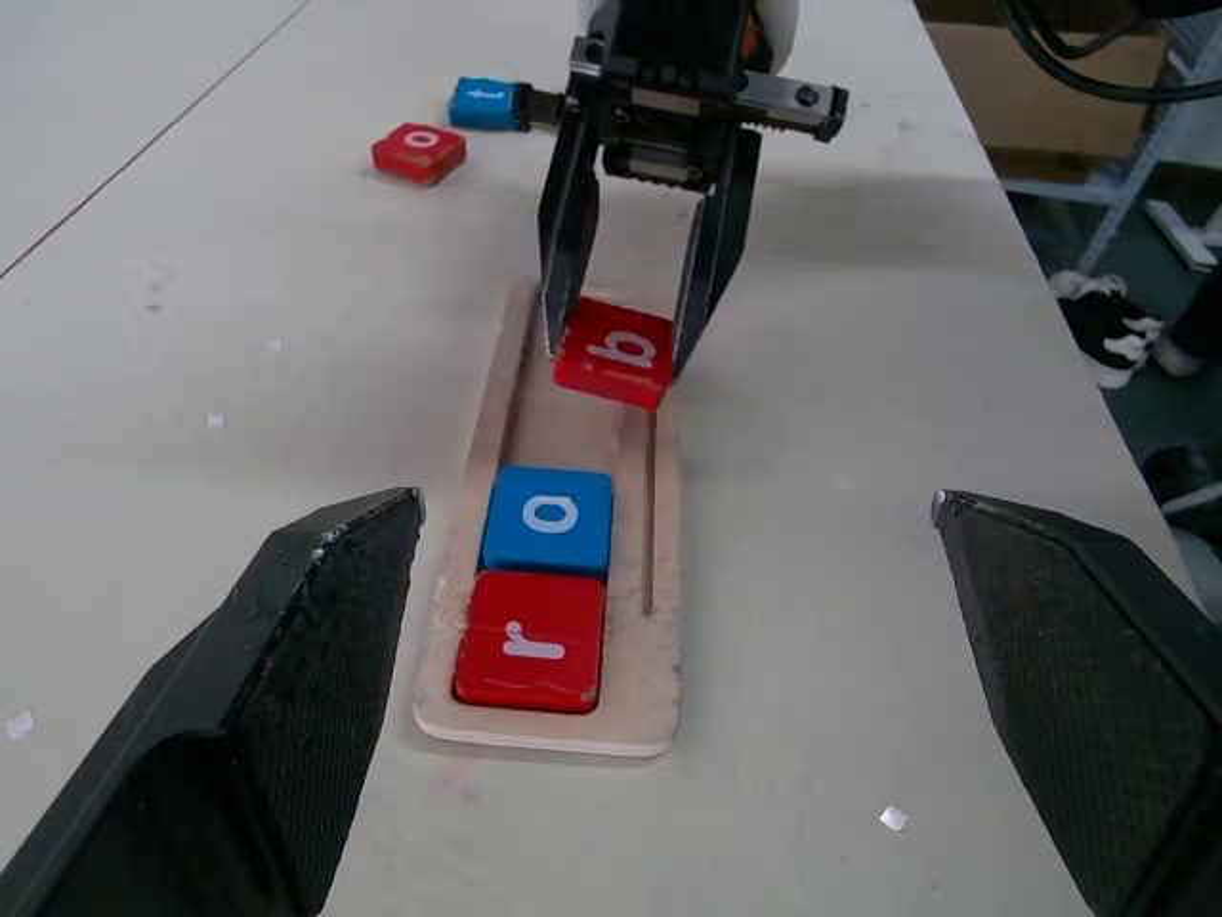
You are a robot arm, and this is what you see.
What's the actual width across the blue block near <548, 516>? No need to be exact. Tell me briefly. Approximately 3 cm.
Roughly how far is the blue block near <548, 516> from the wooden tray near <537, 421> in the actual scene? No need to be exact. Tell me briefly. approx 4 cm
